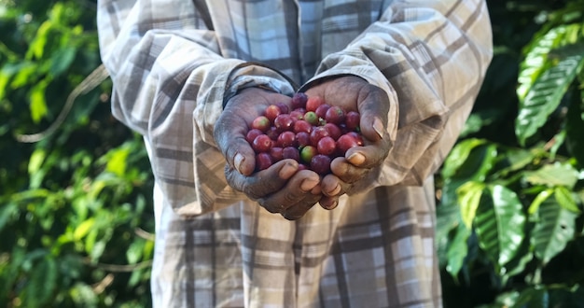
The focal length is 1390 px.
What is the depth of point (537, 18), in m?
2.00
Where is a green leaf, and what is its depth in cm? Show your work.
Pixel: (500, 224)
Edge pixels: (499, 185), (500, 267)
Span in pixels = √((500 − 499)² + (267 − 185)²) = 82 px
True span ≈ 9.5 cm
Depth = focal length × true span / span in pixels = 1390 × 9.5 / 82 = 161.0 cm
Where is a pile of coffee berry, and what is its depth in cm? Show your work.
Pixel: (304, 133)
Edge pixels: (246, 138), (358, 129)
Span in pixels = √((358 − 246)² + (138 − 129)²) = 112 px
True span ≈ 8.0 cm
Depth = focal length × true span / span in pixels = 1390 × 8.0 / 112 = 99.3 cm
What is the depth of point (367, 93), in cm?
101.8
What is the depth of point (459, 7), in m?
1.17
